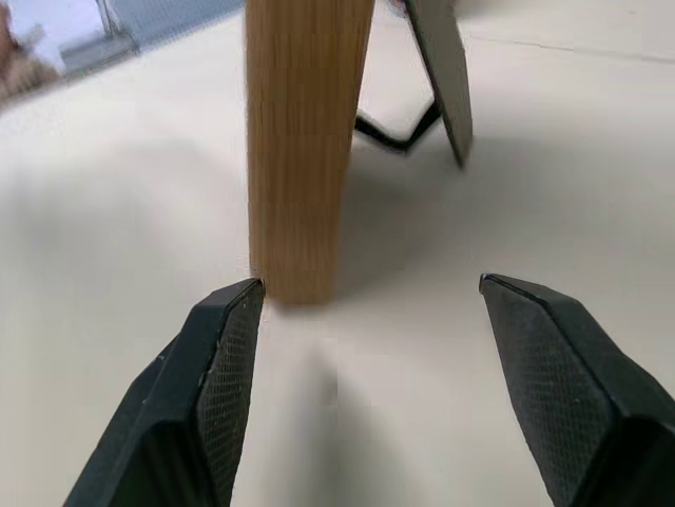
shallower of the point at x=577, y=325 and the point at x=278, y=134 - the point at x=577, y=325
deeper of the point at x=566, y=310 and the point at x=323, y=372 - the point at x=323, y=372
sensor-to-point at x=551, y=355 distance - 7.0cm
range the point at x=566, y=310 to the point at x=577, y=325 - 0.4cm
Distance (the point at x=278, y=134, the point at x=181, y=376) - 7.3cm
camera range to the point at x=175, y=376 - 6.1cm
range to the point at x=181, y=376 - 6.1cm
